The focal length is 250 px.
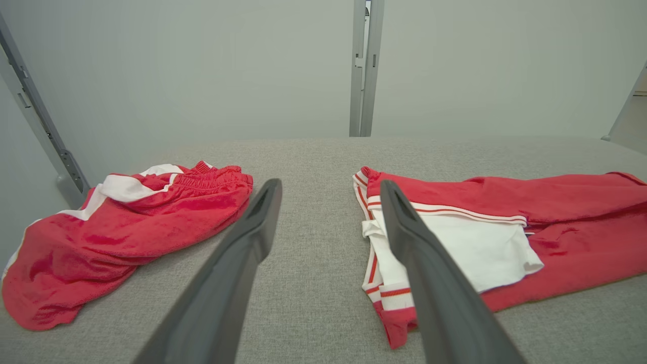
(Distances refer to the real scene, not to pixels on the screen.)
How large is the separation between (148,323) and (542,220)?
40.1 cm

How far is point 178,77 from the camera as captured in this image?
739 mm

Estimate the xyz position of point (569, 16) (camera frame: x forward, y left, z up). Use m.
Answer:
(0.694, -0.741, 0.474)

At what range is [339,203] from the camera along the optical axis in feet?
1.049

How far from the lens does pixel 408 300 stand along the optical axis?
0.622 ft

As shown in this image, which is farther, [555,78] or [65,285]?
[555,78]

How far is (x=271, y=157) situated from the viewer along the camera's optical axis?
43.9cm

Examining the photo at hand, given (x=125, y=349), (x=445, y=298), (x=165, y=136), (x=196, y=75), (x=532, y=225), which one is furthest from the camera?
(x=165, y=136)

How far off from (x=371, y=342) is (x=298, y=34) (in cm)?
74.1

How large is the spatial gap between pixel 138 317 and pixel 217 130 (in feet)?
2.324

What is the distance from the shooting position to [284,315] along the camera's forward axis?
0.211 m

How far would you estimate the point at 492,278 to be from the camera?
0.208 meters

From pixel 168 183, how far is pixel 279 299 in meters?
0.215

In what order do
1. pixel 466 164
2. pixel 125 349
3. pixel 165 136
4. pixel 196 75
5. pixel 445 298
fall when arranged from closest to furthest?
pixel 445 298, pixel 125 349, pixel 466 164, pixel 196 75, pixel 165 136

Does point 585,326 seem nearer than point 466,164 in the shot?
Yes

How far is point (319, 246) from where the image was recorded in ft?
0.867

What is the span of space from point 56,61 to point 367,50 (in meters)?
0.931

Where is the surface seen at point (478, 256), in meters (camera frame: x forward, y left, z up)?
(0.222, -0.142, -0.075)

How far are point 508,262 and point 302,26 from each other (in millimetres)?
719

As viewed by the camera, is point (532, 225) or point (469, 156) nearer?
point (532, 225)

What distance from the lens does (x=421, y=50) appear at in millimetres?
733

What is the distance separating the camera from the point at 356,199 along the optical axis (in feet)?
1.071

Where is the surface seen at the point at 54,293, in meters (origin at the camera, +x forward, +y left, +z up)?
(0.210, 0.246, -0.110)
